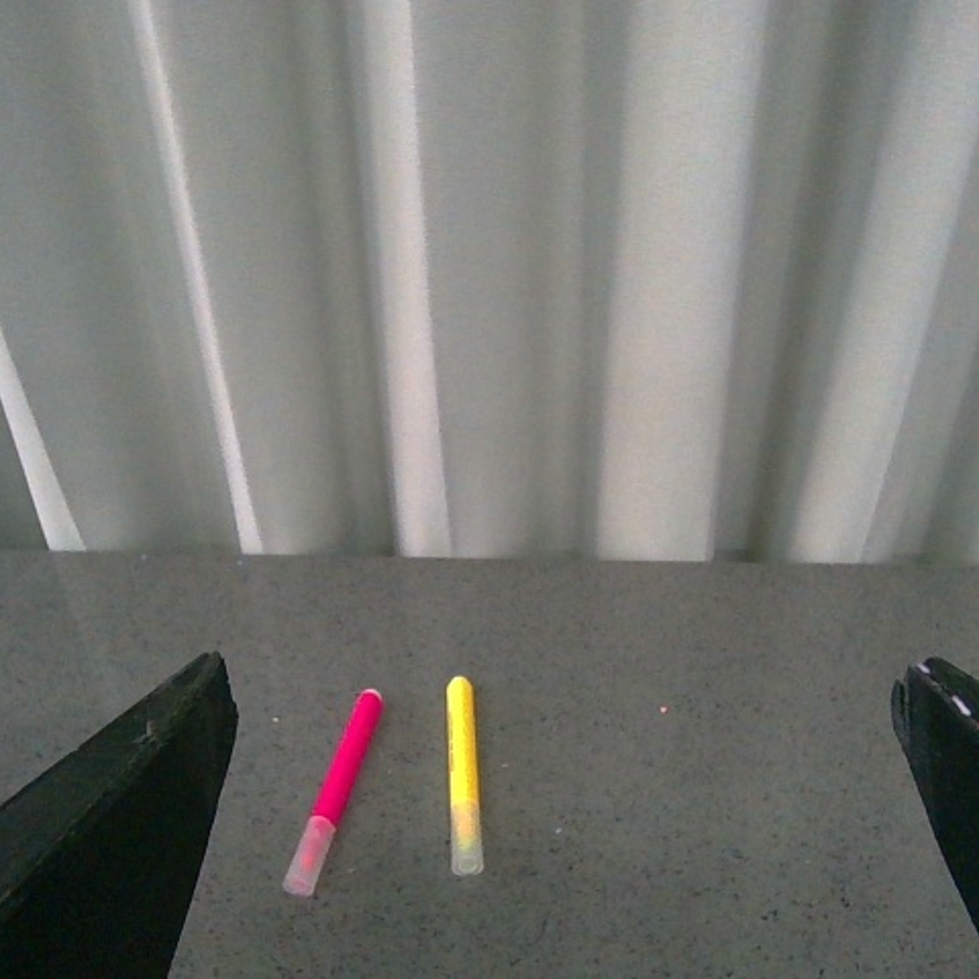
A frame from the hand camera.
| EE-frame delta to the pink pen | 3.6 inches to the left, 11.3 inches down, 8.7 inches forward. |
